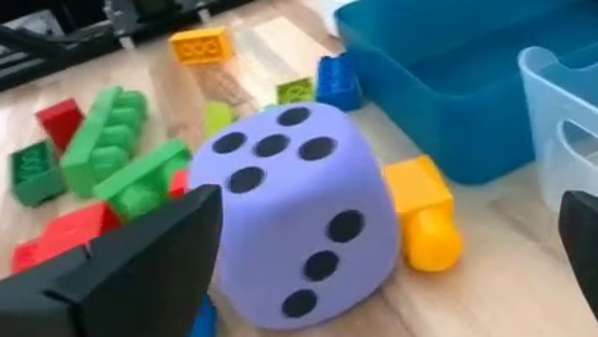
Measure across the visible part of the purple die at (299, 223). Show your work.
Real size ~ 10.5 cm
Endpoints: (266, 109), (327, 320)
Apparent size = sqrt((327 - 266)**2 + (320 - 109)**2) = 220 px
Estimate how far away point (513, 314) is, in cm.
21.0
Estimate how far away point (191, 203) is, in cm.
9.4
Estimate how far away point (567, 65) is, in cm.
25.1
